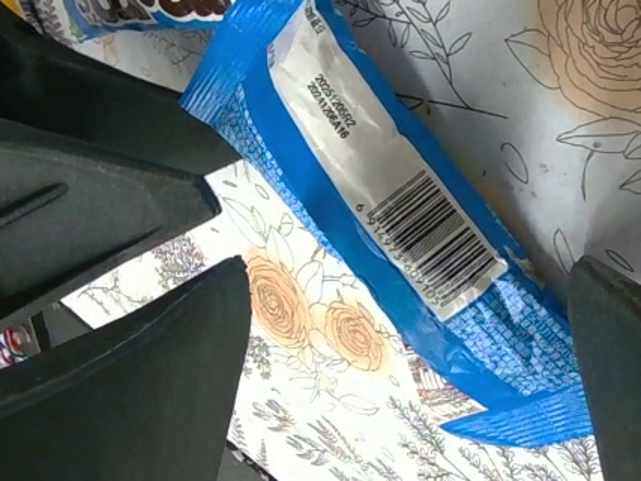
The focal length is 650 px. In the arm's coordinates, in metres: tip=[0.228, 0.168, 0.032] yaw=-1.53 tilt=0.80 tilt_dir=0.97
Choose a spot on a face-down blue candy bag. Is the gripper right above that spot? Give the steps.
Face-down blue candy bag: pixel (291, 93)
Spot straight below the gripper: (421, 259)
Offset right in the image ≈ -0.037 m
Offset up in the image ≈ 0.034 m
Image right, in the arm's axes = (cos(yaw), sin(yaw)) = (cos(-1.53), sin(-1.53)) = (0.041, -0.999)
Image up, in the arm's axes = (-sin(yaw), cos(yaw)) = (0.999, 0.041)
Move = offset right × image right + offset up × image up = -0.037 × (0.041, -0.999) + 0.034 × (0.999, 0.041) = (0.032, 0.038) m
Target = tip + move = (0.228, 0.168) + (0.032, 0.038) = (0.260, 0.206) m
Length of the move = √(0.032² + 0.038²) = 0.050 m
Lined up (within 0.02 m)? 0.050 ≥ 0.02, so no
